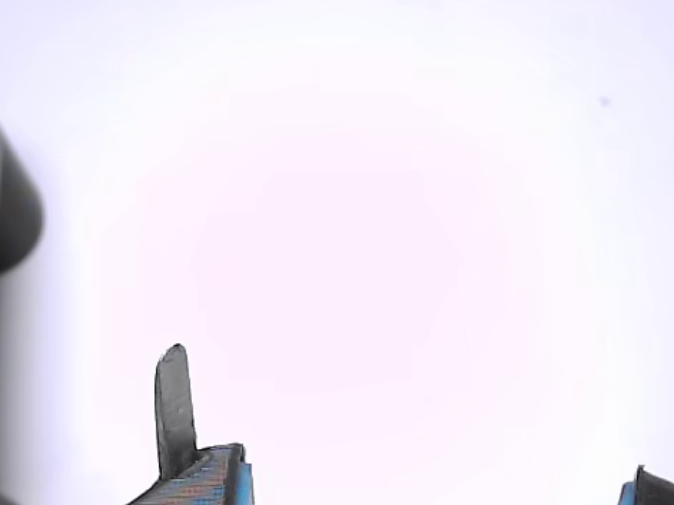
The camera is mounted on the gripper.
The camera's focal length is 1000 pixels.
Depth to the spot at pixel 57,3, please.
approximately 14.8 in
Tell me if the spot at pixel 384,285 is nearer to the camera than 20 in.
yes
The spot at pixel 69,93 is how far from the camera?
approximately 13.9 in
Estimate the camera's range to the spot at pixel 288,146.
approximately 13.1 in
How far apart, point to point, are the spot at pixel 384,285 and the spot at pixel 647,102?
approximately 4.6 in
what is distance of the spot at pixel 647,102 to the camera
approximately 13.0 in
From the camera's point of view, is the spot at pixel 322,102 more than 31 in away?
no
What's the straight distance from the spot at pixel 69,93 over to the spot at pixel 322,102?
approximately 3.8 in
